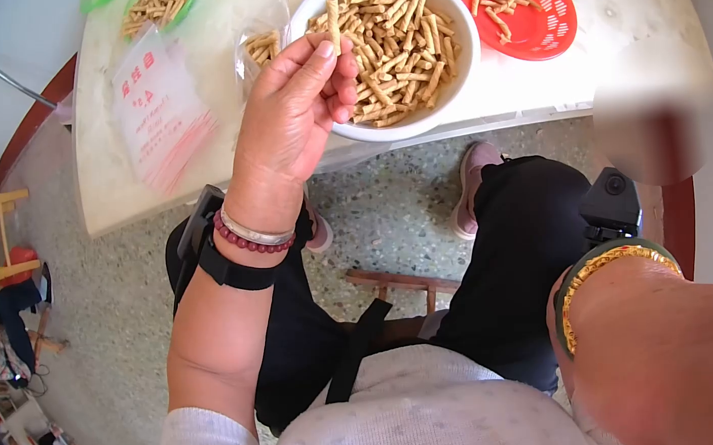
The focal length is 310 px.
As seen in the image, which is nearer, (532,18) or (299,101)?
(299,101)

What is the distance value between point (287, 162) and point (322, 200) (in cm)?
59.6

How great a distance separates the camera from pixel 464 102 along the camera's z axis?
332 mm

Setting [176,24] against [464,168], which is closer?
[176,24]

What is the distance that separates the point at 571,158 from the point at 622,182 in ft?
2.656

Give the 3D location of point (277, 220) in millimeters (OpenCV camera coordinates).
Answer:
(-59, -1, 227)

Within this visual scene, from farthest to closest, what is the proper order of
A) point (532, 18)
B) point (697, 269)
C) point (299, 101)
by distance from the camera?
1. point (697, 269)
2. point (532, 18)
3. point (299, 101)

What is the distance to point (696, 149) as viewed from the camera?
1.644 ft

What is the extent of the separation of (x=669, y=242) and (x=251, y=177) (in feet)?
4.366

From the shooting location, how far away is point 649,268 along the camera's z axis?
2.94 inches

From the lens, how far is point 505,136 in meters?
0.745

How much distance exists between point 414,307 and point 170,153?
700mm

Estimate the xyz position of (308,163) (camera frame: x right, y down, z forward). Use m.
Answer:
(-0.037, -0.044, 0.231)

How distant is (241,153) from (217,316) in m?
0.133

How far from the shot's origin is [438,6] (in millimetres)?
274

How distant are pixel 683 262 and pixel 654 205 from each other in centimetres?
24.9

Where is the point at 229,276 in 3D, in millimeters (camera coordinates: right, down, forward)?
(-98, 41, 224)

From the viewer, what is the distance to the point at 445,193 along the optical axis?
0.775 metres

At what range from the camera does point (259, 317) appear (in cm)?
27.6

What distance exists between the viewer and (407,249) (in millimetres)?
802

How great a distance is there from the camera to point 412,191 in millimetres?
780

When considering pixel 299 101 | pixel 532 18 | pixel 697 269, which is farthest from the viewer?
pixel 697 269
